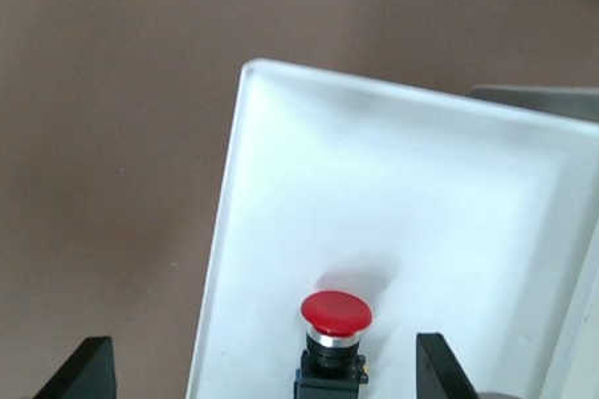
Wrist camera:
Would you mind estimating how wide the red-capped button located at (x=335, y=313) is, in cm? 3.8
